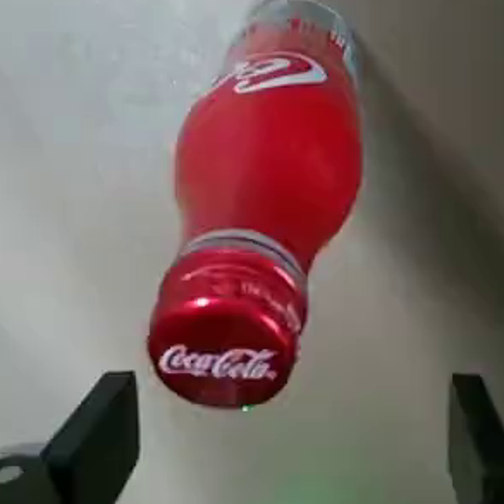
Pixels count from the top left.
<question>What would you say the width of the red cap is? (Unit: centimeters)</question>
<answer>2.6 centimetres</answer>
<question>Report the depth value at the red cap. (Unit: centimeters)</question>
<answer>11.6 centimetres</answer>
